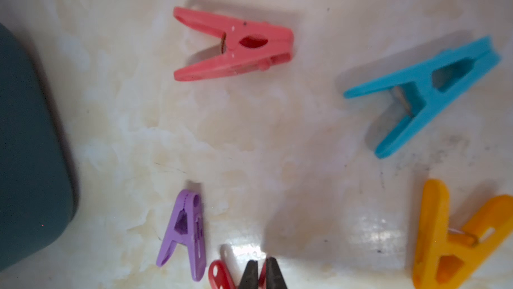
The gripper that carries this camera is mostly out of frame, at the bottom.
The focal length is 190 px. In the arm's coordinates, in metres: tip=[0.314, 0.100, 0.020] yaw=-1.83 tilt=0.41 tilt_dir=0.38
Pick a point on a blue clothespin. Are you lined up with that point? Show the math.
Blue clothespin: pixel (430, 83)
Where the gripper would land: (269, 256)
Offset right in the picture ≈ 0.062 m
Offset up in the picture ≈ 0.081 m
Picture right, in the arm's axes = (cos(yaw), sin(yaw)) = (cos(-1.83), sin(-1.83)) = (-0.256, -0.967)
Picture up, in the arm's axes = (-sin(yaw), cos(yaw)) = (0.967, -0.256)
Move = offset right × picture right + offset up × picture up = 0.062 × (-0.256, -0.967) + 0.081 × (0.967, -0.256) = (0.062, -0.081) m
Target = tip + move = (0.314, 0.100) + (0.062, -0.081) = (0.376, 0.019) m
Distance to move = √(0.062² + (-0.081)²) = 0.102 m
Lined up (within 0.02 m)? 0.102 ≥ 0.02, so no
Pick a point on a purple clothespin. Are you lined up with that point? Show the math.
Purple clothespin: pixel (185, 227)
Where the gripper would land: (269, 256)
Offset right in the picture ≈ -0.049 m
Offset up in the picture ≈ 0.014 m
Picture right, in the arm's axes = (cos(yaw), sin(yaw)) = (cos(-1.83), sin(-1.83)) = (-0.256, -0.967)
Picture up, in the arm's axes = (-sin(yaw), cos(yaw)) = (0.967, -0.256)
Move = offset right × picture right + offset up × picture up = -0.049 × (-0.256, -0.967) + 0.014 × (0.967, -0.256) = (0.026, 0.044) m
Target = tip + move = (0.314, 0.100) + (0.026, 0.044) = (0.340, 0.144) m
Distance to move = √(0.026² + 0.044²) = 0.051 m
Lined up (within 0.02 m)? 0.051 ≥ 0.02, so no
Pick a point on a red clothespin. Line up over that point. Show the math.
Red clothespin: pixel (256, 44)
Where the gripper would land: (269, 256)
Offset right in the picture ≈ -0.005 m
Offset up in the picture ≈ 0.100 m
Picture right, in the arm's axes = (cos(yaw), sin(yaw)) = (cos(-1.83), sin(-1.83)) = (-0.256, -0.967)
Picture up, in the arm's axes = (-sin(yaw), cos(yaw)) = (0.967, -0.256)
Move = offset right × picture right + offset up × picture up = -0.005 × (-0.256, -0.967) + 0.100 × (0.967, -0.256) = (0.098, -0.021) m
Target = tip + move = (0.314, 0.100) + (0.098, -0.021) = (0.412, 0.079) m
Distance to move = √(0.098² + (-0.021)²) = 0.100 m
Lined up to begin with (within 0.02 m)? 0.100 ≥ 0.02, so no
